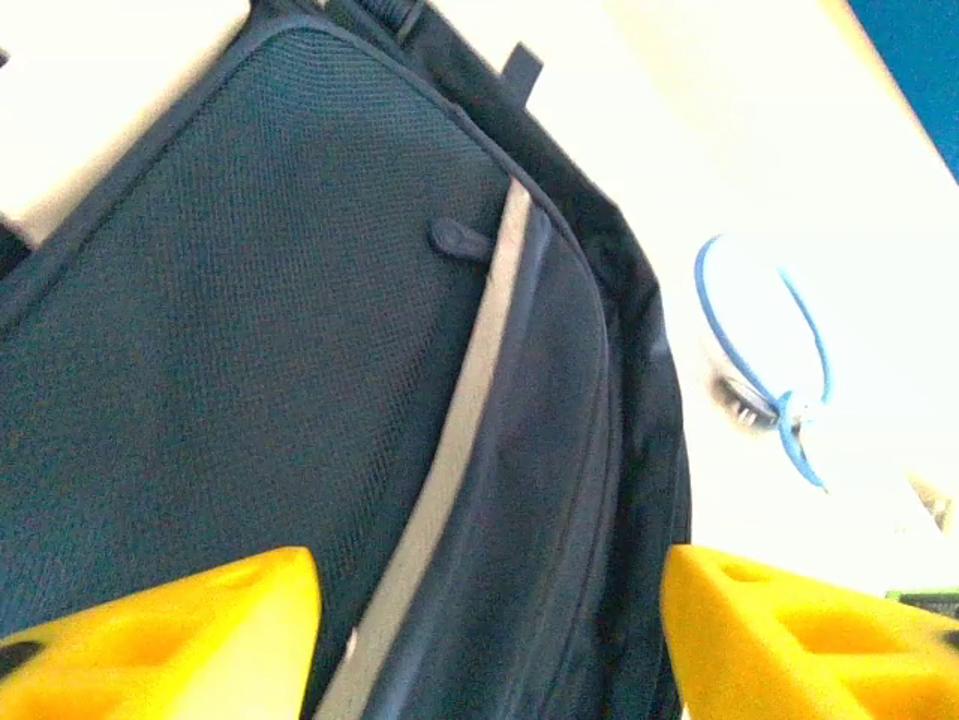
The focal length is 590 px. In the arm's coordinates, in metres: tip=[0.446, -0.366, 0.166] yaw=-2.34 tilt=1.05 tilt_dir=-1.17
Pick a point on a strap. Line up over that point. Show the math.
Strap: at (351, 686)
Going straight down, the gripper lands at: (331, 603)
Offset right in the image ≈ 0.005 m
Offset up in the image ≈ -0.018 m
Image right, in the arm's axes = (cos(yaw), sin(yaw)) = (cos(-2.34), sin(-2.34)) = (-0.696, -0.718)
Image up, in the arm's axes = (-sin(yaw), cos(yaw)) = (0.718, -0.696)
Move = offset right * image right + offset up * image up = 0.005 * (-0.696, -0.718) + (-0.018) * (0.718, -0.696) = (-0.016, 0.009) m
Goal = tip + move = (0.446, -0.366) + (-0.016, 0.009) = (0.430, -0.357) m
Length of the move = sqrt((-0.016)^2 + 0.009^2) = 0.018 m
Lined up to begin with (within 0.02 m)? 0.018 < 0.02, so yes
